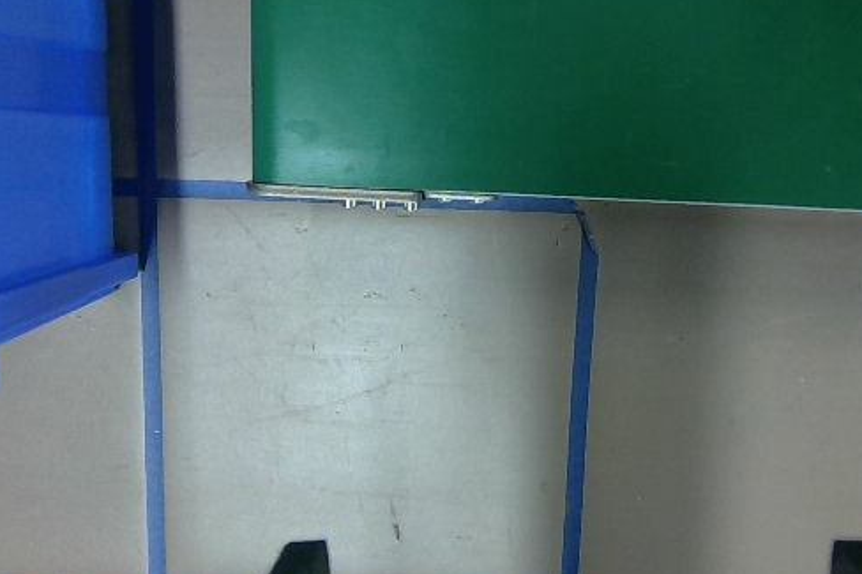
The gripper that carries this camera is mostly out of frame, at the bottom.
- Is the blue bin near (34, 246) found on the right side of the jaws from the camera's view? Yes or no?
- No.
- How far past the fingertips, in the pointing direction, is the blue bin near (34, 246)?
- 0.205 meters.
